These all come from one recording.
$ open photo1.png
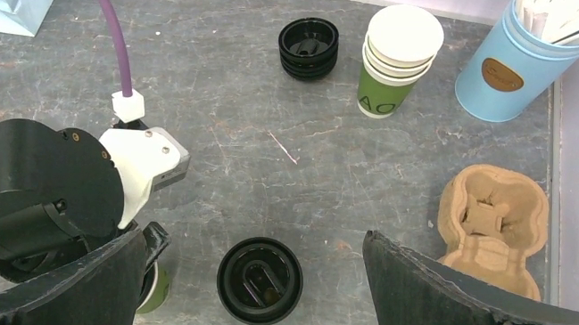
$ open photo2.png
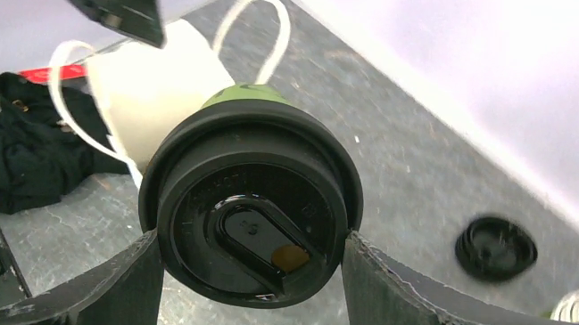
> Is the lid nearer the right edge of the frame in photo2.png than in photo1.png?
yes
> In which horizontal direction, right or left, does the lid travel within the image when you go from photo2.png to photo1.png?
left
